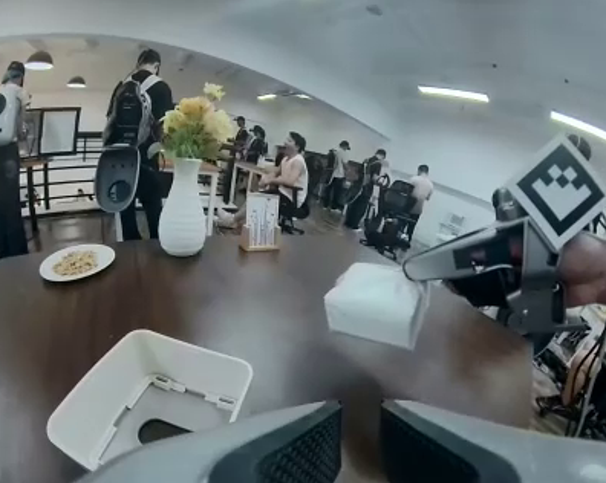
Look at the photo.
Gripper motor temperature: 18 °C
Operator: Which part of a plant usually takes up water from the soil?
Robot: The roots
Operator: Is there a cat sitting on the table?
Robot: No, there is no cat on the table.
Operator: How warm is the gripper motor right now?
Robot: The gripper motor is at 18 °C.
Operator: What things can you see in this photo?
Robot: There is a dark table with a vase of flowers, a small plate of food, an open white box, a white packet and a small framed stand, with grippers in front and people behind.
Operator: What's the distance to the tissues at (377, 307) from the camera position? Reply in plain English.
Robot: The distance between the lens and the tissues at (377, 307) is 20.6 cm.
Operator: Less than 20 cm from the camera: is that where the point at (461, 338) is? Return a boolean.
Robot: false
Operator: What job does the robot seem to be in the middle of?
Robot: Putting tissues into a tissue box
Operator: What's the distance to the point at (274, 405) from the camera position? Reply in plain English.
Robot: In this image, the depth of the point at (274, 405) is roughly 21.2 cm.
